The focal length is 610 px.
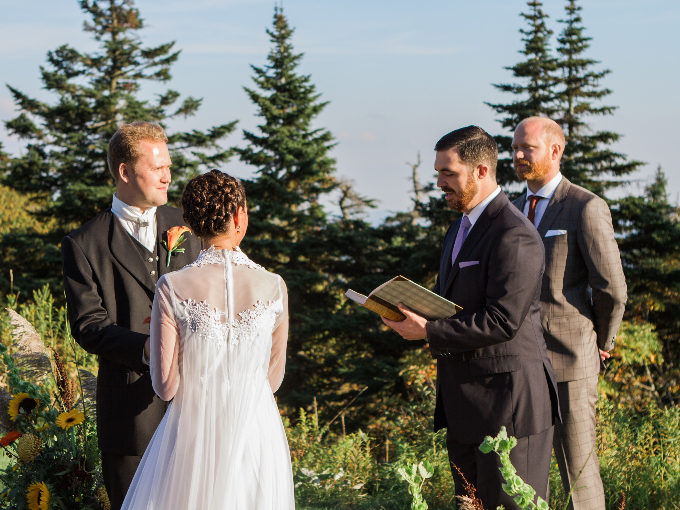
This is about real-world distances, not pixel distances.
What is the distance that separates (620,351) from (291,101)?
511 inches

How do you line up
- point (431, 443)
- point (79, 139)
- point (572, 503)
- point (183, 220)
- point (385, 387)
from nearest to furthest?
point (183, 220)
point (572, 503)
point (431, 443)
point (385, 387)
point (79, 139)

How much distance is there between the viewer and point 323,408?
16.8 metres

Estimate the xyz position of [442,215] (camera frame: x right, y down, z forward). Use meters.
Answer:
(2.73, -1.06, 16.27)

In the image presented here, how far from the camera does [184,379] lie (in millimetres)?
2200

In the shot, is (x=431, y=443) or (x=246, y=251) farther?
(x=246, y=251)

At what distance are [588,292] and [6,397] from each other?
10.6ft

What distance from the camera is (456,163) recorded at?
265 centimetres

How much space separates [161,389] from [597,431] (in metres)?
3.67

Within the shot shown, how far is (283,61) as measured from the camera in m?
20.4

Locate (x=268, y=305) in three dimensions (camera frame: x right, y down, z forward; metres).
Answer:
(-0.26, 0.19, 2.26)

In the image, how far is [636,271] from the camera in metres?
13.6

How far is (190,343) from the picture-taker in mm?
2159

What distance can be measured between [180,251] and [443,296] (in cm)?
124

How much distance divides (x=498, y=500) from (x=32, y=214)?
824 inches

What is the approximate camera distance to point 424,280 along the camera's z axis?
16.7m

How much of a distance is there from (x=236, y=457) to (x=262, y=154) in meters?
18.3

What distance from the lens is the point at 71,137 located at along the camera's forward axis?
1910 cm

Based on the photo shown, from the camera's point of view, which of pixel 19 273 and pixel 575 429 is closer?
pixel 575 429

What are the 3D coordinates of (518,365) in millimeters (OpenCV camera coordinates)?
(744, 462, 2549)

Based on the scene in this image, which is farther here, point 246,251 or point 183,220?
point 246,251

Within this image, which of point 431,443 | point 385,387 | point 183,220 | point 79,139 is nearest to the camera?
point 183,220

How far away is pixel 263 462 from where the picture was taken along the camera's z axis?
7.46 ft
